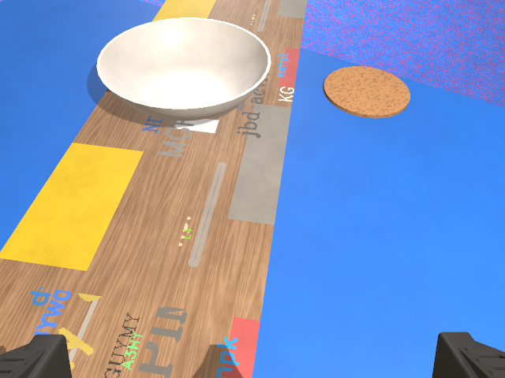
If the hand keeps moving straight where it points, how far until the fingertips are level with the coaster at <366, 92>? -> 0.389 meters ahead.
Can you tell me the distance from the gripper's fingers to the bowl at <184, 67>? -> Looks like 0.431 meters.
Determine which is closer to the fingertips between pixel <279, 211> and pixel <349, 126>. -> That would be pixel <279, 211>.
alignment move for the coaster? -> The move is 0.127 meters right and 0.039 meters up.
